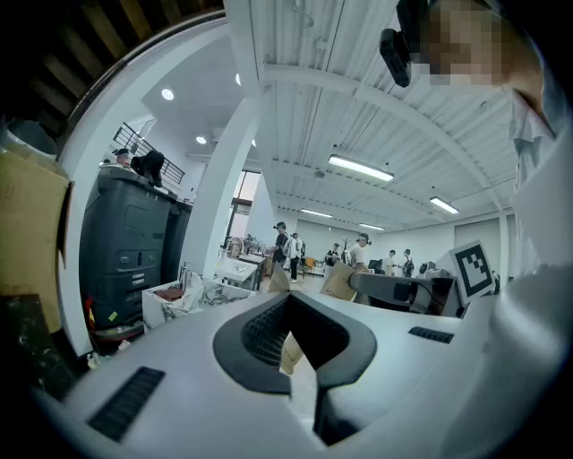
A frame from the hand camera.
How far from the camera would you say the surface at (304, 100) is? Round it. Tell me briefly.
About 5 ft.
Check: the surface at (347, 177) nearer than 20 ft to camera?
Yep.
What is the distance between the camera and the surface at (240, 209)? Round it. Tell me briefly.
Its depth is about 22 ft.
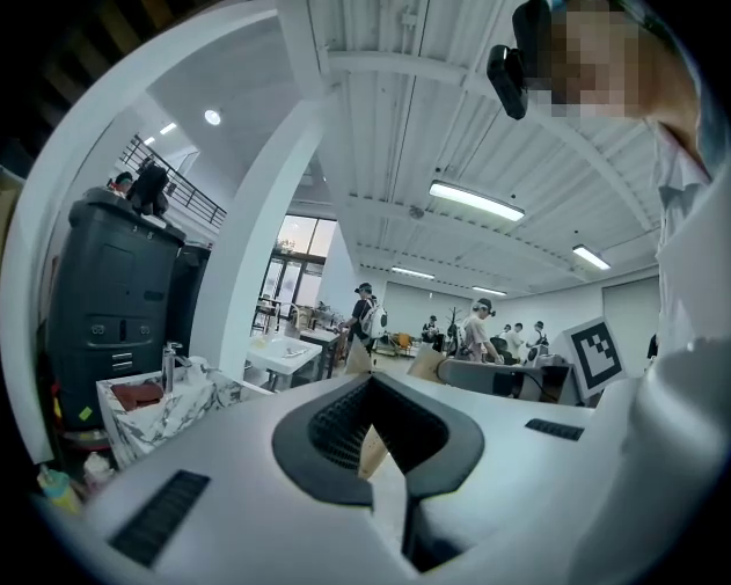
How far from the camera would you say the surface at (509, 235) is? Round it. Tell me briefly.
About 8 ft.
Check: the surface at (211, 273) nearer than 6 ft to camera?
Yep.
What is the distance between the camera and the surface at (466, 343)? Round it. Tell me briefly.
Its depth is about 7 ft.
